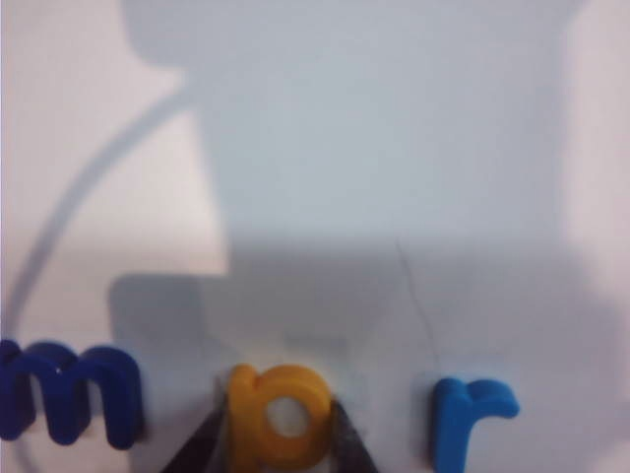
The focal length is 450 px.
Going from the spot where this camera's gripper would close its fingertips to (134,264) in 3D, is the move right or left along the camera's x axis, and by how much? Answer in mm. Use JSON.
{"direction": "left", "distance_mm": 30}

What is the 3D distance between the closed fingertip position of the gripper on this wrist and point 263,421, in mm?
6

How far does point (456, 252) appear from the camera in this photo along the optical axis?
3.55 inches

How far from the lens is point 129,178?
0.090 m

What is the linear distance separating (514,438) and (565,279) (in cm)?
3.9

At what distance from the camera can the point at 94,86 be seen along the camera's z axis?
0.085m

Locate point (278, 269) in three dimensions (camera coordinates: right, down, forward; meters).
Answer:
(-0.009, 0.007, 0.093)

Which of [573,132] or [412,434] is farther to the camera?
[412,434]

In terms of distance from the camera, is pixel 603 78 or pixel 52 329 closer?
pixel 603 78

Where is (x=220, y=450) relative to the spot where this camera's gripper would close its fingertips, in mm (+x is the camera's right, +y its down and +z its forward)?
(-10, 3, -11)

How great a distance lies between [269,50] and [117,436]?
0.089 meters

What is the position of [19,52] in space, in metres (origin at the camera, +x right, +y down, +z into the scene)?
(-0.057, -0.034, 0.084)

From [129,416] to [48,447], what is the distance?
0.030 metres

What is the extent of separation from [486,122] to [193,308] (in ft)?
0.230

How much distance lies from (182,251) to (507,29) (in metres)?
0.074

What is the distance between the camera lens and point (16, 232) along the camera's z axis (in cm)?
9.4

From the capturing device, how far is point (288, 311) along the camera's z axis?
0.315ft

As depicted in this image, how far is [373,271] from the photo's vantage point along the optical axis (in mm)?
92

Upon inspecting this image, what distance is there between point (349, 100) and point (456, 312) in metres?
0.048

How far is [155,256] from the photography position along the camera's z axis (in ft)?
0.309

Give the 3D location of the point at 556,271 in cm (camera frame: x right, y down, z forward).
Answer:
(4.7, 0.7, 9.0)

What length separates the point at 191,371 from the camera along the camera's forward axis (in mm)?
102

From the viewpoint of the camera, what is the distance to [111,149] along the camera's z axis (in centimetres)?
8.8
